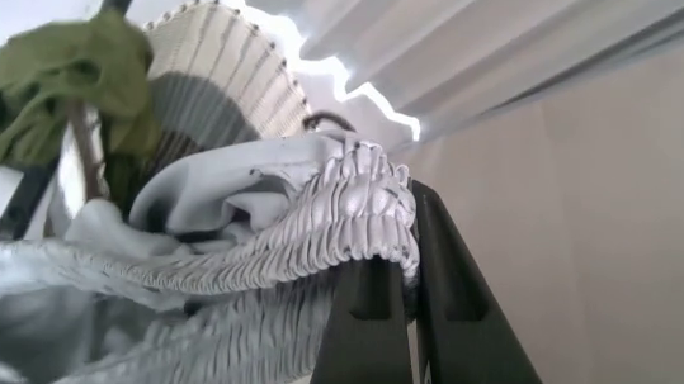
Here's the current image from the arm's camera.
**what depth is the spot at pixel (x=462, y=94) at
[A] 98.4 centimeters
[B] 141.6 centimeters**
[B]

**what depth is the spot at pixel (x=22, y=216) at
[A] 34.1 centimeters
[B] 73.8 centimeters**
[B]

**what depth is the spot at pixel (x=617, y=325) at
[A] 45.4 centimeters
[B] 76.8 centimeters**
[B]

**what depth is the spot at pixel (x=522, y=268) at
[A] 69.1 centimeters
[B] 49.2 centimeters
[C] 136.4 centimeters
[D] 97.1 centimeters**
[D]

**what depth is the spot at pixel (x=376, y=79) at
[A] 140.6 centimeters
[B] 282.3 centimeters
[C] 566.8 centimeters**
[A]

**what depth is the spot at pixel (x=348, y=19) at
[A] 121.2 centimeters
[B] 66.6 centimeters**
[A]

